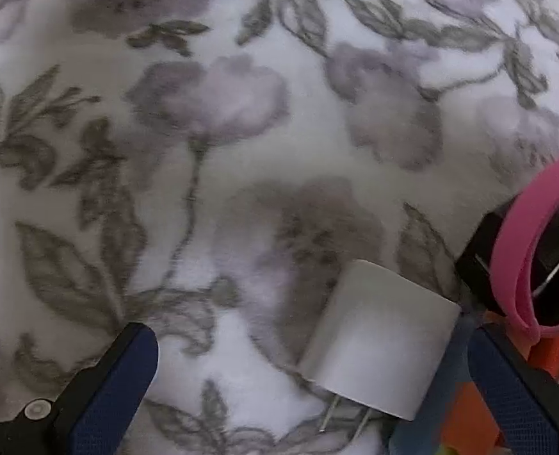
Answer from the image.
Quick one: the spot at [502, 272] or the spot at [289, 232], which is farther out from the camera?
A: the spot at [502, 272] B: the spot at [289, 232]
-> B
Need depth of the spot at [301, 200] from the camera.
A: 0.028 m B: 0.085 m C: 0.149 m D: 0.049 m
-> C
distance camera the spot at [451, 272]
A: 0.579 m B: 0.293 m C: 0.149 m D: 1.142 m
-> C
